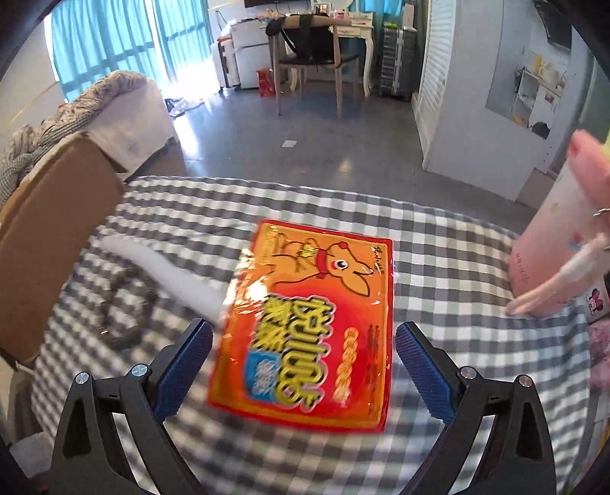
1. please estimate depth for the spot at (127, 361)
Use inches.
5.1 in
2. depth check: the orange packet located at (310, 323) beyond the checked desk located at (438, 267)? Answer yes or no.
No
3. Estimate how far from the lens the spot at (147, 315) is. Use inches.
5.9 in
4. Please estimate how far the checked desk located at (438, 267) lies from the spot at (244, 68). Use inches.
101.7 in
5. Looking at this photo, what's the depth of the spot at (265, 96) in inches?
70.2 in
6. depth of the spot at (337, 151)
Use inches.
45.1 in
